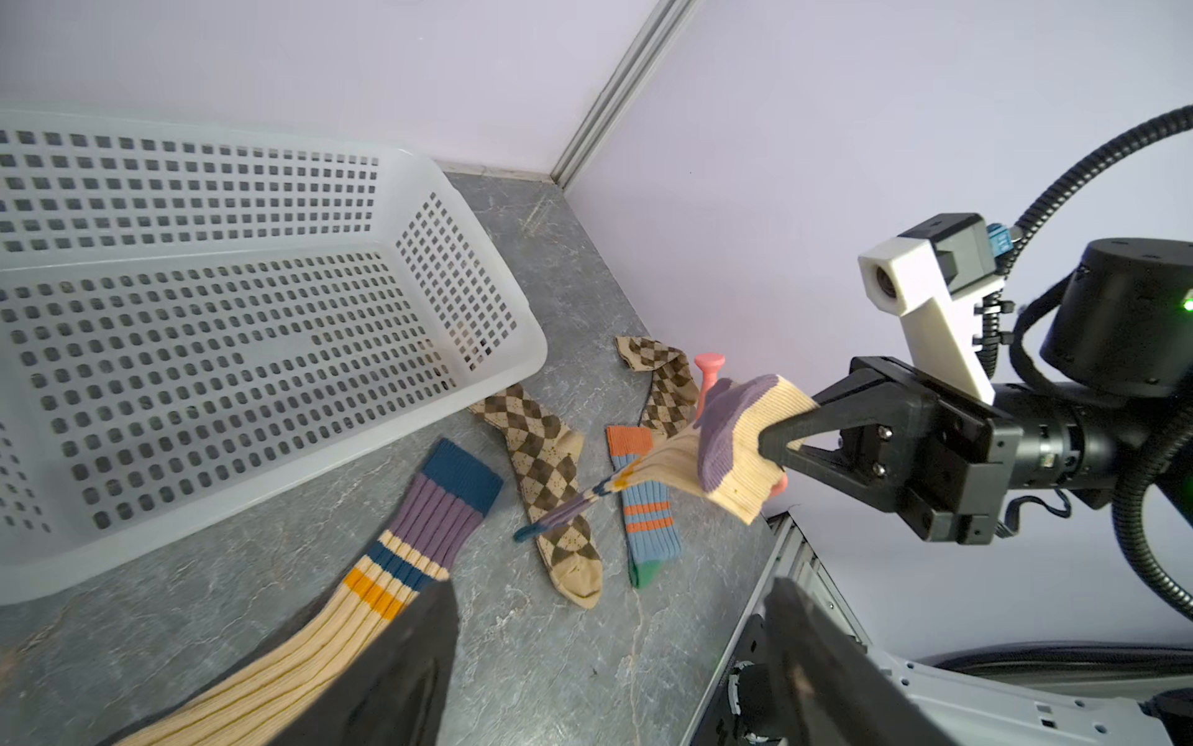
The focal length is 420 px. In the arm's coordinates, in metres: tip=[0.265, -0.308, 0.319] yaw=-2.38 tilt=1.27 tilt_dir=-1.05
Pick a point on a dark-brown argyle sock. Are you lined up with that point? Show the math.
Dark-brown argyle sock: at (544, 444)
Spot straight below the gripper: (329, 708)
Offset right in the image ≈ 0.130 m
Offset up in the image ≈ 0.227 m
Image right, in the arm's axes = (cos(yaw), sin(yaw)) = (cos(-2.38), sin(-2.38)) = (-0.724, -0.690)
Image up, in the arm's axes = (-sin(yaw), cos(yaw)) = (0.690, -0.724)
Move = offset right × image right + offset up × image up = 0.130 × (-0.724, -0.690) + 0.227 × (0.690, -0.724) = (0.063, -0.254) m
Goal = tip + move = (0.265, -0.308) + (0.063, -0.254) = (0.328, -0.562) m
Distance to move = √(0.063² + (-0.254)²) = 0.262 m
Lined up (within 0.02 m)? 0.262 ≥ 0.02, so no
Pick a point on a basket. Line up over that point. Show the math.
Basket: at (263, 299)
Spot straight below the gripper: (329, 708)
Offset right in the image ≈ -0.158 m
Offset up in the image ≈ 0.261 m
Image right, in the arm's axes = (cos(yaw), sin(yaw)) = (cos(-2.38), sin(-2.38)) = (-0.724, -0.690)
Image up, in the arm's axes = (-sin(yaw), cos(yaw)) = (0.690, -0.724)
Move = offset right × image right + offset up × image up = -0.158 × (-0.724, -0.690) + 0.261 × (0.690, -0.724) = (0.294, -0.080) m
Goal = tip + move = (0.265, -0.308) + (0.294, -0.080) = (0.559, -0.388) m
Distance to move = √(0.294² + (-0.080)²) = 0.305 m
Lined up before the move (within 0.02 m)? 0.305 ≥ 0.02, so no
